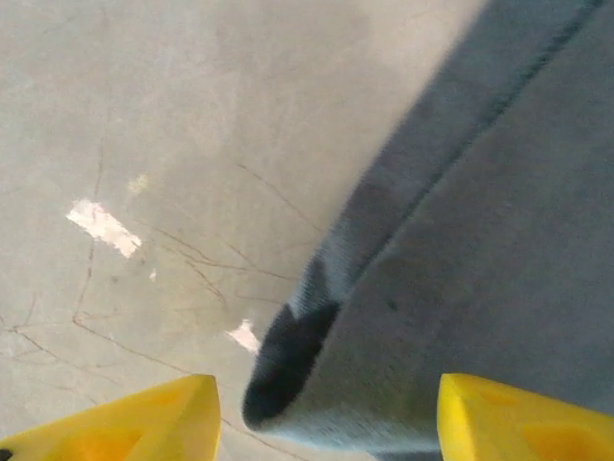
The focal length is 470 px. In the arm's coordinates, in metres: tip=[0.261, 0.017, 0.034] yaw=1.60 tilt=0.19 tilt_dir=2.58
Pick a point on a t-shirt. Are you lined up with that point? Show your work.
T-shirt: at (571, 173)
Spot straight below the gripper: (323, 372)
Error right in the picture ≈ 0.055 m
Error up in the picture ≈ 0.040 m
Picture right, in the arm's axes = (cos(yaw), sin(yaw)) = (cos(1.60), sin(1.60)) = (-0.029, 1.000)
Picture up, in the arm's axes = (-sin(yaw), cos(yaw)) = (-1.000, -0.029)
Move = error right × picture right + error up × picture up = 0.055 × (-0.029, 1.000) + 0.040 × (-1.000, -0.029) = (-0.042, 0.054) m
New position = tip + move = (0.261, 0.017) + (-0.042, 0.054) = (0.219, 0.071) m
Distance to move = √((-0.042)² + 0.054²) = 0.068 m
Lined up (within 0.02 m)? 0.068 ≥ 0.02, so no
